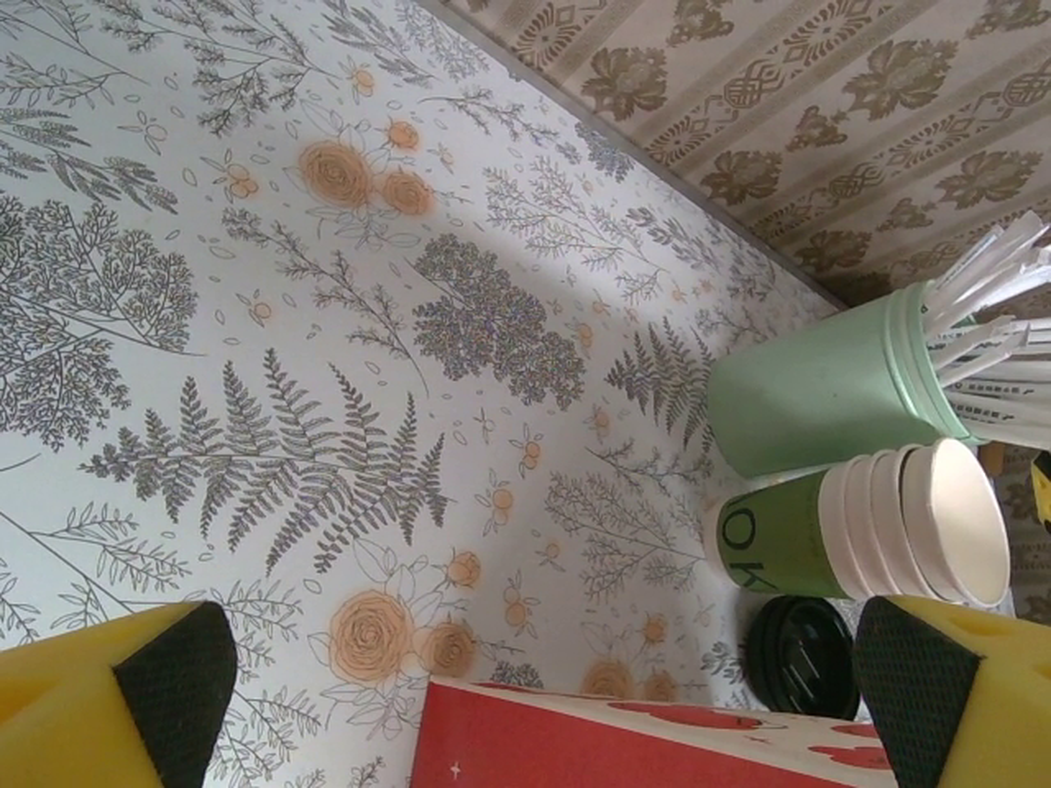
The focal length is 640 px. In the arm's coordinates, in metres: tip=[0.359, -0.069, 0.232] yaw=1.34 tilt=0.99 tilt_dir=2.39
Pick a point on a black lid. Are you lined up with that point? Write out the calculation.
Black lid: pixel (797, 649)
Spot straight below the gripper: (220, 637)
Error right in the picture: about 0.369 m
Error up in the picture: about -0.011 m
Picture right, in the arm's axes = (cos(yaw), sin(yaw)) = (cos(1.34), sin(1.34)) = (0.229, 0.973)
Picture up, in the arm's axes = (-sin(yaw), cos(yaw)) = (-0.973, 0.229)
Move = error right * picture right + error up * picture up = 0.369 * (0.229, 0.973) + (-0.011) * (-0.973, 0.229) = (0.095, 0.357) m
Goal = tip + move = (0.359, -0.069) + (0.095, 0.357) = (0.454, 0.288) m
Length of the move = sqrt(0.095^2 + 0.357^2) = 0.369 m
Lined up (within 0.02 m)? 0.369 >= 0.02, so no
